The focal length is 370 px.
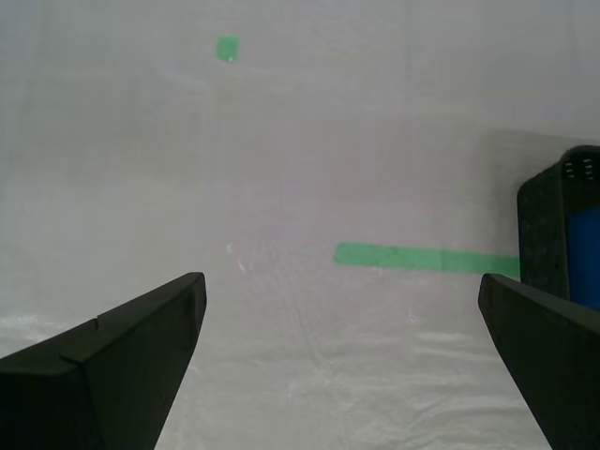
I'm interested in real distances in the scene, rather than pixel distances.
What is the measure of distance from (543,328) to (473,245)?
0.262m

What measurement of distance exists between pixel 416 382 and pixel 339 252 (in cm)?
12.3

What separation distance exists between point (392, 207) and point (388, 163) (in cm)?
4.1

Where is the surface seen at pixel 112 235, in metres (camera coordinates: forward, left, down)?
(0.304, 0.161, 0.006)

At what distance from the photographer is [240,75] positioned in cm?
34.2

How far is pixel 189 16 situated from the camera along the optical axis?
35.1 centimetres

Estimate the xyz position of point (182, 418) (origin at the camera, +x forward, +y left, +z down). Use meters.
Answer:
(0.279, 0.095, 0.145)

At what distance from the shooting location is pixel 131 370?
70 millimetres

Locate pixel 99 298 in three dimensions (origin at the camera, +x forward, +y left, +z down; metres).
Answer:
(0.293, 0.166, 0.056)

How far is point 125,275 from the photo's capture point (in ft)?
0.978

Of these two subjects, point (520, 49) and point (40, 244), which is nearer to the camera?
point (40, 244)

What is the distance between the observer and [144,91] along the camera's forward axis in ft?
1.089

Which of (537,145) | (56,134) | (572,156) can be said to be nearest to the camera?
(572,156)

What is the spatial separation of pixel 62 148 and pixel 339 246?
25.5cm

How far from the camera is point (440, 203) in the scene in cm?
33.0

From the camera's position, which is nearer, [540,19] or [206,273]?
[206,273]

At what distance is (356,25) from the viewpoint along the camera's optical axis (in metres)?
0.363

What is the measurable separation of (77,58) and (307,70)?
8.35 inches

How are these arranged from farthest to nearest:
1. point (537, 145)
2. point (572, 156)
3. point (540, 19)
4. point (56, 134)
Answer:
point (540, 19)
point (537, 145)
point (56, 134)
point (572, 156)

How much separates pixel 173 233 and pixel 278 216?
0.089 meters

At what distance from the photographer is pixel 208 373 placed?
0.942ft

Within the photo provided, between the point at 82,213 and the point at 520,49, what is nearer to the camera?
the point at 82,213

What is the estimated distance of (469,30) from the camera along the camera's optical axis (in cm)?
37.2
